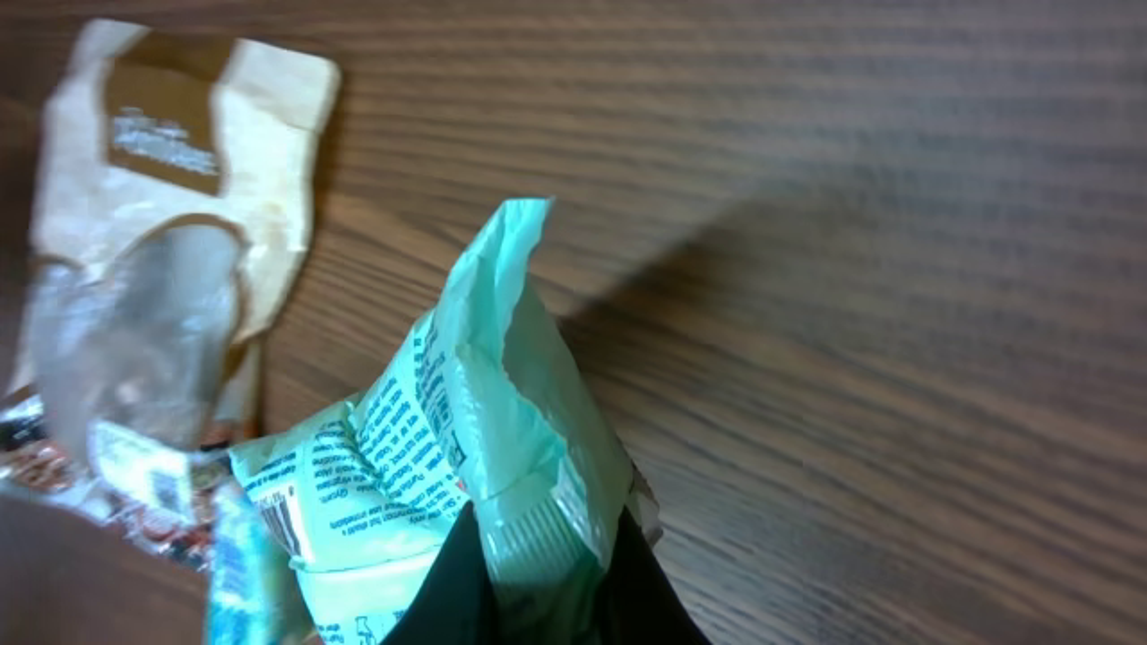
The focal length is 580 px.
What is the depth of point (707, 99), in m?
0.173
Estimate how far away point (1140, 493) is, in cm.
14.4
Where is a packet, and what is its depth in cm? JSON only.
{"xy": [185, 117], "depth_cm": 22.9}
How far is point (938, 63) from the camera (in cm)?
15.1
